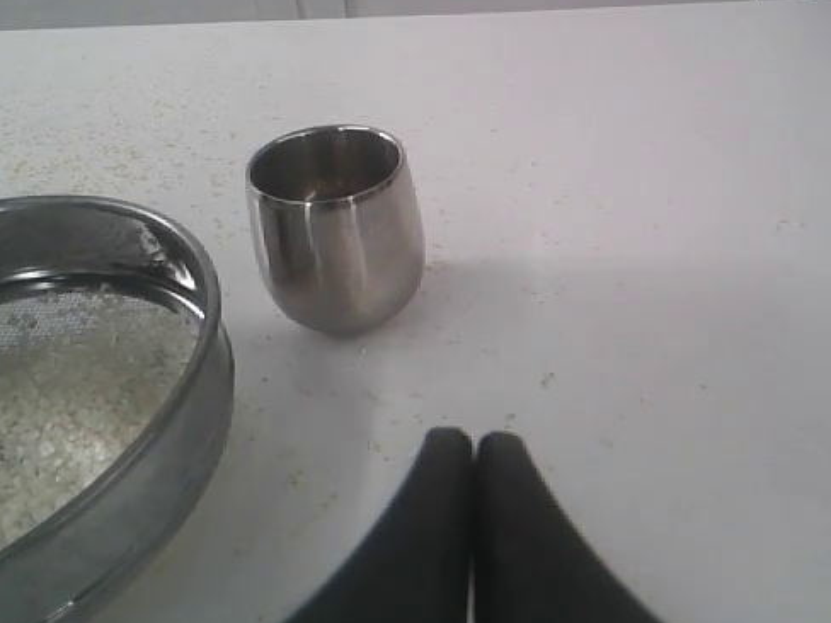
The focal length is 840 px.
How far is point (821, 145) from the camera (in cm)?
49.9
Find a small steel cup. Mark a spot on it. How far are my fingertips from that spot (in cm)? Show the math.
Where the fingertips would meet: at (470, 490), depth ≈ 12.0 cm
Small steel cup: at (336, 228), depth ≈ 35.1 cm
Forward = object depth − fingertip depth = 35.1 − 12.0 = 23.1 cm
Right of the fingertips ≈ -5.7 cm
Down from the fingertips ≈ -4.8 cm
Distance = √(forward² + right² + down²) = √(23.1² + (-5.7)² + (-4.8)²) = 24.3 cm
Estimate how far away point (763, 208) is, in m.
0.45
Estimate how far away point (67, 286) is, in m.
0.36
